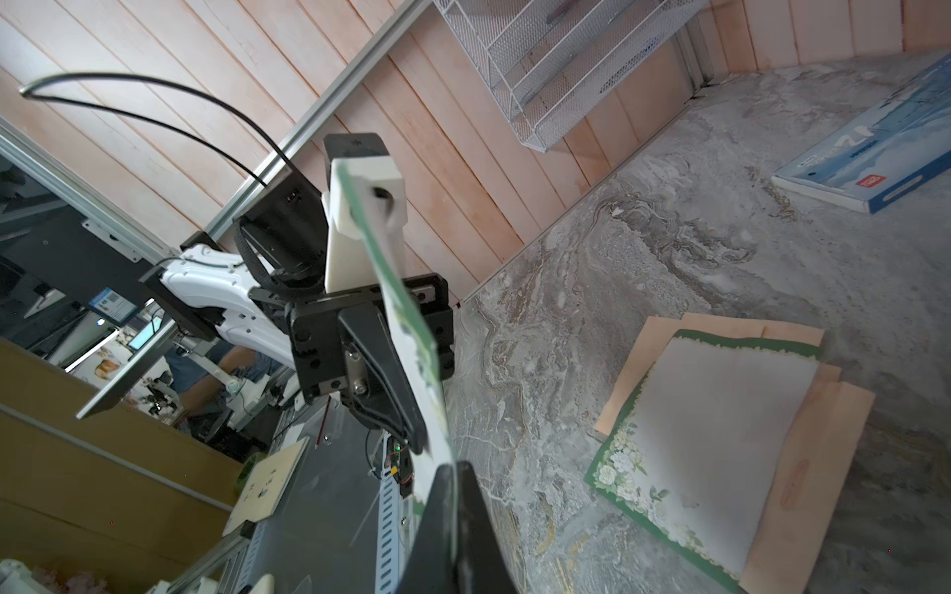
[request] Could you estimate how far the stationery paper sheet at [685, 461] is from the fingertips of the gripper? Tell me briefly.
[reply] Around 0.263 m to the stationery paper sheet at [685, 461].
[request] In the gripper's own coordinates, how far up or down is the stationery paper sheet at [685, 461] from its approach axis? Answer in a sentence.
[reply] The gripper's vertical error to the stationery paper sheet at [685, 461], expressed in its own frame, is 0.144 m down.
